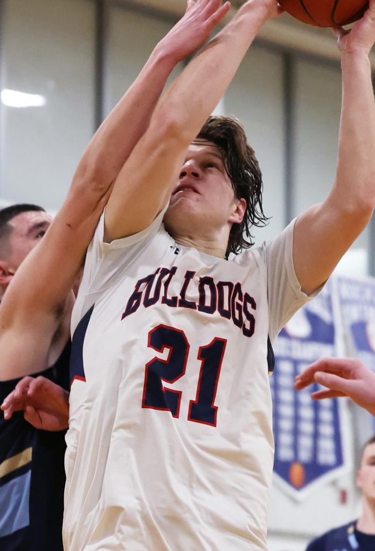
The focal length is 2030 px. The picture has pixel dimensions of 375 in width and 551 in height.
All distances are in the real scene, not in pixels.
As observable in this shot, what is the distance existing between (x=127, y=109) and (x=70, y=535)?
4.24 feet

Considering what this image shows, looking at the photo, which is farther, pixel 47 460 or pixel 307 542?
pixel 307 542

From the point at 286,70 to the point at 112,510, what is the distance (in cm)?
2036

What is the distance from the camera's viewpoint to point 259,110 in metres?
24.5

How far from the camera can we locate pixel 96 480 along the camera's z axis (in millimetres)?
5382

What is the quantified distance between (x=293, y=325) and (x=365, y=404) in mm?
17539

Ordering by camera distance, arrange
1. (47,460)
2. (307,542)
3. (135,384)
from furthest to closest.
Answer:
(307,542) → (47,460) → (135,384)

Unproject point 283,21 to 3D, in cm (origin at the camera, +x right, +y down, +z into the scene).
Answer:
(118, -310, 2478)

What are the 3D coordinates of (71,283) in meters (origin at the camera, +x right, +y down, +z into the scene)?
(-0.36, 0.02, 6.35)

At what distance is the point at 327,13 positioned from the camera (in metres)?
6.42

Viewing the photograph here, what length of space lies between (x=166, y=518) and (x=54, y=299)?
1.42 meters

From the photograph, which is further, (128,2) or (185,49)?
(128,2)

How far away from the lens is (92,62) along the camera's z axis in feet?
73.5

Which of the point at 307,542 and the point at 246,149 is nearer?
the point at 246,149

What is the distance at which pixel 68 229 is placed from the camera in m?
6.06

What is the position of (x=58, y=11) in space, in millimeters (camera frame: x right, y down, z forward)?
(-1410, -2881, 22120)

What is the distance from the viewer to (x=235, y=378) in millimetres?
5641

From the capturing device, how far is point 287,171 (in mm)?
24676

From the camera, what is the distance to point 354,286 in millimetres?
24470

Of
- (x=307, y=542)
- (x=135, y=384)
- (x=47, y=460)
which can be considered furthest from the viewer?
(x=307, y=542)

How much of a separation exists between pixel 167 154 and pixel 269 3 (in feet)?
2.56

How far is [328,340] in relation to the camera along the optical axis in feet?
77.6

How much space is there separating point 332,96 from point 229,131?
1944 cm
